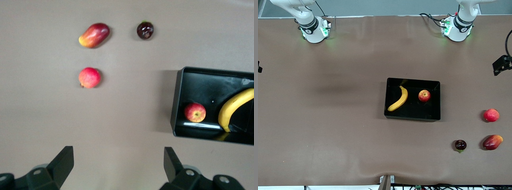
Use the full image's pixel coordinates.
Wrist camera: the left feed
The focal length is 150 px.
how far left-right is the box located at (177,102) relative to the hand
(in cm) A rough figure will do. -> Approximately 18cm to the right.
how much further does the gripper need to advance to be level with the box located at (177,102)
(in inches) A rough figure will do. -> Roughly 14in.
